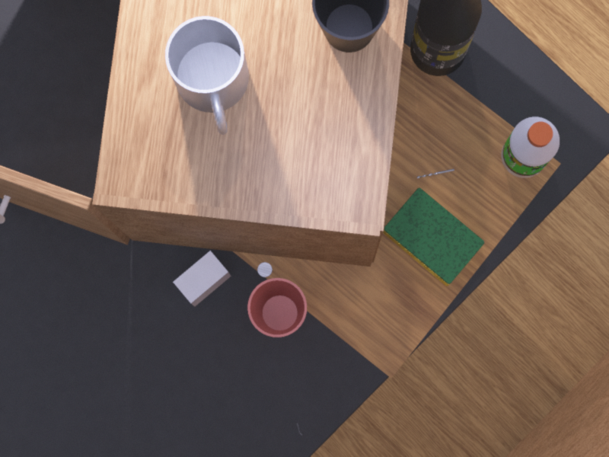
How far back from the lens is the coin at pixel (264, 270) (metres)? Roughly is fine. 1.8
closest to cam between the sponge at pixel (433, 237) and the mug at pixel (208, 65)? mug
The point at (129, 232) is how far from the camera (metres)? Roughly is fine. 1.7
